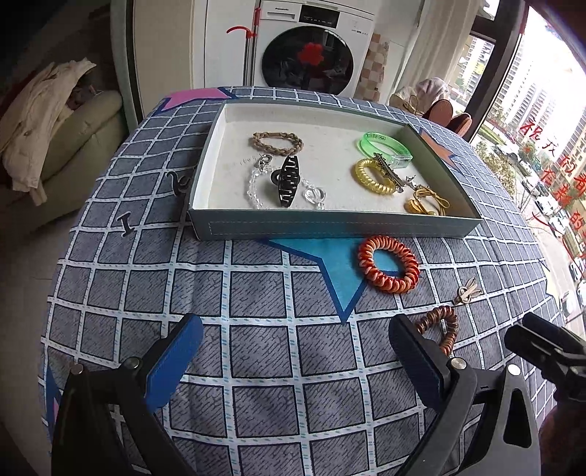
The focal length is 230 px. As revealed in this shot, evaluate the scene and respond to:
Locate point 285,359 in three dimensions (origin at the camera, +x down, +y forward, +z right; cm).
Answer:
(6.7, 12.9, -0.6)

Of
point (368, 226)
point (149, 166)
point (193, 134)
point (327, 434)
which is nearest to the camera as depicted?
point (327, 434)

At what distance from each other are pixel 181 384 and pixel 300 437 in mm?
79

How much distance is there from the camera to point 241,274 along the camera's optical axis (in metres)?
0.156

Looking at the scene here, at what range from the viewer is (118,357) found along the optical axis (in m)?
0.107

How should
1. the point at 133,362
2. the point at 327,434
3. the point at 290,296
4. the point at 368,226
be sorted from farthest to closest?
the point at 368,226 > the point at 290,296 > the point at 327,434 > the point at 133,362

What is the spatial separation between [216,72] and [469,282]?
1.351 m

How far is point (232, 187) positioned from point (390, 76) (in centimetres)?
148.4

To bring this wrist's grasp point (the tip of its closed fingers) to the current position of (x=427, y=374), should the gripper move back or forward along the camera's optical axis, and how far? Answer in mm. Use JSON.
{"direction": "back", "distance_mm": 65}

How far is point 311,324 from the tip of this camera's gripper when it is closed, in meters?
0.022

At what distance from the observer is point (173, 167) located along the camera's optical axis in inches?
8.27

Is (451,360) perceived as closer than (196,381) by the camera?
Yes

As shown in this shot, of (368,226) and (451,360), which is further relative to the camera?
(368,226)

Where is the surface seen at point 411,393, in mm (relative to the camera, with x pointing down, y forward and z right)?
(102, 121, 83)

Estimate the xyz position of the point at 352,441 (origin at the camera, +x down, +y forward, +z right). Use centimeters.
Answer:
(12.1, 10.2, 3.6)

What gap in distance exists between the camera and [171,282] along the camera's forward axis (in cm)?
14.3

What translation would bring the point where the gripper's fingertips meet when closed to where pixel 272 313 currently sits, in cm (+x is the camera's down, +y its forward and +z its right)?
(0.7, 1.3, -1.5)

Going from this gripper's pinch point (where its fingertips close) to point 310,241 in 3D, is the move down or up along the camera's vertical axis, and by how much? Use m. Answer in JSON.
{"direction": "up", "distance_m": 0.042}

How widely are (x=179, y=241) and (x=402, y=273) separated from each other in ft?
0.603

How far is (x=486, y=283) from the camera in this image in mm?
187

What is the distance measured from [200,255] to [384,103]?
5.141ft

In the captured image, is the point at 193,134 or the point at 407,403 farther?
the point at 193,134

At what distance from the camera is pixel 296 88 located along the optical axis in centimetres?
101.0

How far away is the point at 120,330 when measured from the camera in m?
0.118

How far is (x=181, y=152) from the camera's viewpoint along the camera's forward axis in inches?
8.86

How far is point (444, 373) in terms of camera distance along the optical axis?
2.31 inches

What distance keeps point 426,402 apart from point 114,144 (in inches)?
48.41
